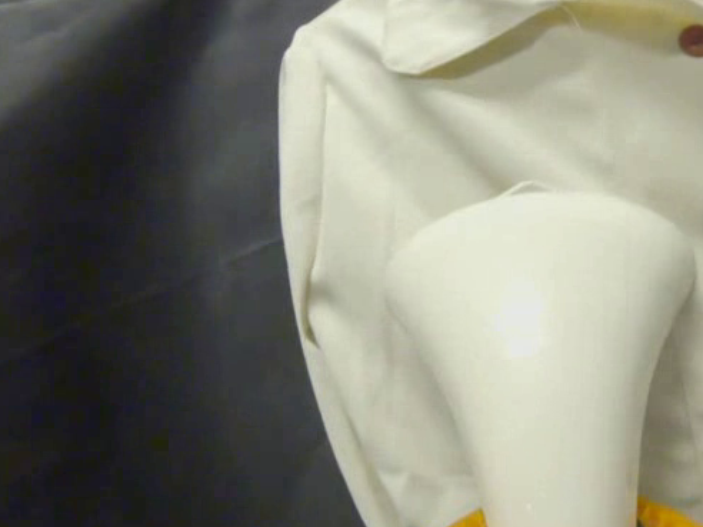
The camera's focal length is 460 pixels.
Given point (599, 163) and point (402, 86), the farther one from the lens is point (402, 86).
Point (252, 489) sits 40 cm from the camera.
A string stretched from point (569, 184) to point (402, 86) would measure 10 cm.
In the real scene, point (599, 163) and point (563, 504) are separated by 13 cm, point to point.
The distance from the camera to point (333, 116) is 23 cm.
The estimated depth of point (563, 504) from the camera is 8 cm.
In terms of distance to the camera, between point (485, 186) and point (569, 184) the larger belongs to point (485, 186).
